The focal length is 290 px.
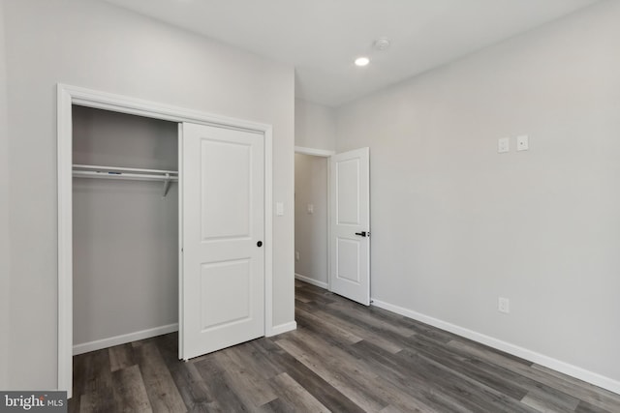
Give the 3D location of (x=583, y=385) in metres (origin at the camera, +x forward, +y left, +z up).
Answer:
(2.12, -2.00, -1.31)

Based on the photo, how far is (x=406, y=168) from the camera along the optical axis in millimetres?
3467

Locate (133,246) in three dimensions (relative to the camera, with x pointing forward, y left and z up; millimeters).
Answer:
(2795, 1698, -381)

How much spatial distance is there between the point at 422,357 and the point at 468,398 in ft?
1.78

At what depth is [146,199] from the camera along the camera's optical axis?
286 cm

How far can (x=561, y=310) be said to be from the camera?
230 cm

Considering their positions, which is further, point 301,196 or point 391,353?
point 301,196

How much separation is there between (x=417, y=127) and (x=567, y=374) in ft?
8.49

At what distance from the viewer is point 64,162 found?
1940 millimetres

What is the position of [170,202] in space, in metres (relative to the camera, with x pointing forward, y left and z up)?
(2.99, 1.44, 0.04)

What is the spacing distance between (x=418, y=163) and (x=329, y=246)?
1.79m

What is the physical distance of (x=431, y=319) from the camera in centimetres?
319

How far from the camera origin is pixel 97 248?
2.62 m

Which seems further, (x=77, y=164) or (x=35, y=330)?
(x=77, y=164)

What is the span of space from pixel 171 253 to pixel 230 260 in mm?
757

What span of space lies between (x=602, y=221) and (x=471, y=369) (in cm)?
147

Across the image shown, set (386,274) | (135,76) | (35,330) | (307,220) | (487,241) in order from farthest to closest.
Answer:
(307,220) > (386,274) > (487,241) > (135,76) > (35,330)

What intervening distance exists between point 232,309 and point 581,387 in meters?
2.77

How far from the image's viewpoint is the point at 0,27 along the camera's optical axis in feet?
5.82

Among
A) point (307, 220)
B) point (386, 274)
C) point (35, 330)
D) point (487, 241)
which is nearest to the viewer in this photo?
point (35, 330)

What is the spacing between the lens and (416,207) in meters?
3.36

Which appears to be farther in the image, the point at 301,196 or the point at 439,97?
the point at 301,196

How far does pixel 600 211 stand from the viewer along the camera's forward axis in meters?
2.12
